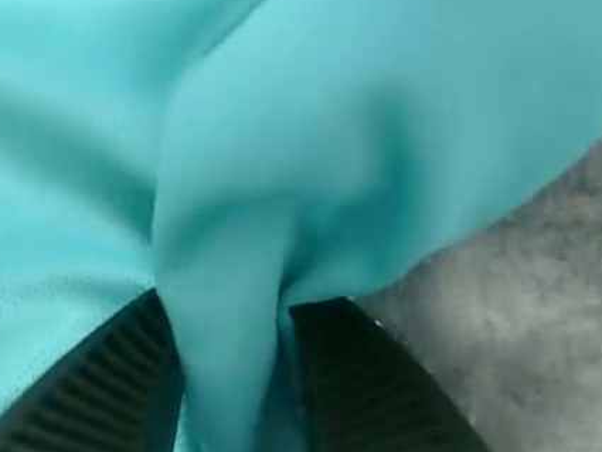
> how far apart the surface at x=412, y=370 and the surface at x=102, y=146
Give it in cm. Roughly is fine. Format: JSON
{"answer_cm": 7}
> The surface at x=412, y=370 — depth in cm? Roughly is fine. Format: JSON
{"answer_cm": 10}
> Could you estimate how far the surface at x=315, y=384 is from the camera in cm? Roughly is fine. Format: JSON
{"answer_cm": 10}
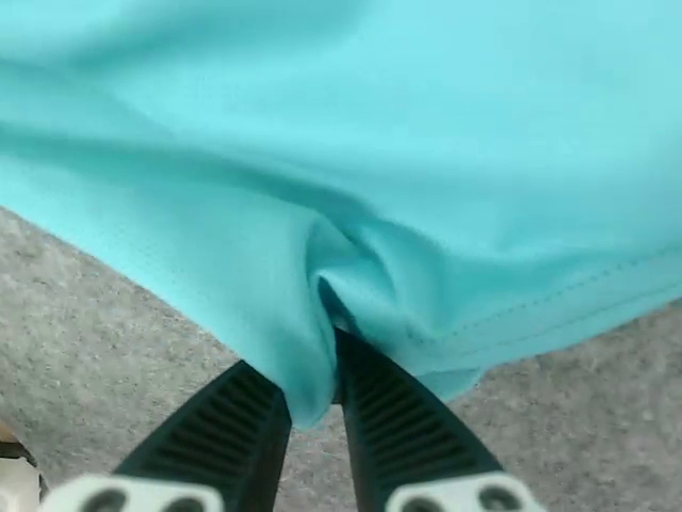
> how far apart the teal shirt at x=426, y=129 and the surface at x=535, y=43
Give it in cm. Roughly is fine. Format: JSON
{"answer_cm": 3}
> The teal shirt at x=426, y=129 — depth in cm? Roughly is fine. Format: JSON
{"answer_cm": 11}
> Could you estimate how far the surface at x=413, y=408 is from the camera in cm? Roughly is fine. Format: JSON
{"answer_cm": 10}
